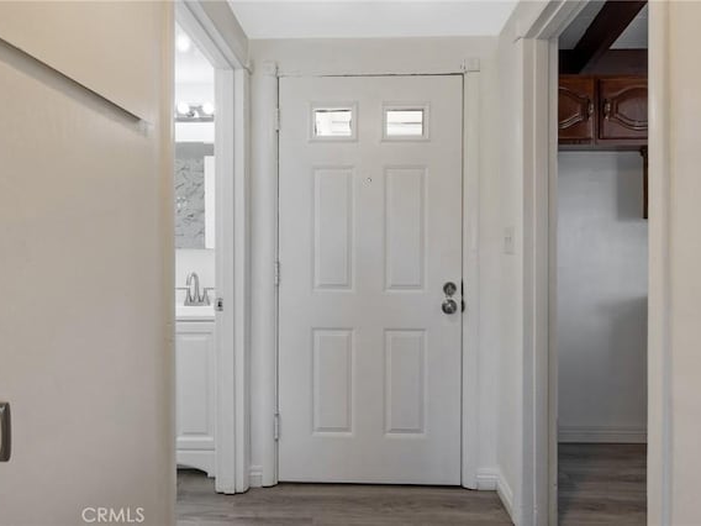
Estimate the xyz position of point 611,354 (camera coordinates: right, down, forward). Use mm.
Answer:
(1671, 588, 3192)

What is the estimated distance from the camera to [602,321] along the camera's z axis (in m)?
3.19

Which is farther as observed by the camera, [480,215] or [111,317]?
[480,215]

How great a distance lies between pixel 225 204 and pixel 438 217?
1074mm

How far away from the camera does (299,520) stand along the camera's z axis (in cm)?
229

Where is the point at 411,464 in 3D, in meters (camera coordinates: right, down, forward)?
(0.32, 1.04, 2.60)

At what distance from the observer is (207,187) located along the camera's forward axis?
3161 mm

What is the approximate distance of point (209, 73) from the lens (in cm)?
306

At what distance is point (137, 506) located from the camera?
140 cm

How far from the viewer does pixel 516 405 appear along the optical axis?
2213mm

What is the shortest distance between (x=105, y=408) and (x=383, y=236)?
1643 mm

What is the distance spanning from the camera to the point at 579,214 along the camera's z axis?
3.18m

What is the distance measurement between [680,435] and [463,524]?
139 cm

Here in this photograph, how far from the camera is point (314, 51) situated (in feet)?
8.56

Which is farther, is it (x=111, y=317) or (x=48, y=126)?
(x=111, y=317)

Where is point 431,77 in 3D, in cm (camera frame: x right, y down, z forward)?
(42, -95, 259)

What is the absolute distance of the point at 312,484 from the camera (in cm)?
264

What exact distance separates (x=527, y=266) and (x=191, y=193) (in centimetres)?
208

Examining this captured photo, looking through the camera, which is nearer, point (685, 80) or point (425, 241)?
point (685, 80)

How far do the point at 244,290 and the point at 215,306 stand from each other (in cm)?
17

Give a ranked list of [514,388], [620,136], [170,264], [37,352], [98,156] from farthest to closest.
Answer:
1. [620,136]
2. [514,388]
3. [170,264]
4. [98,156]
5. [37,352]

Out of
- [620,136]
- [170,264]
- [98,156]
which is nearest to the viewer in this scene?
[98,156]

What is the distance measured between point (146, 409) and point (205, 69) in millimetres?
2230
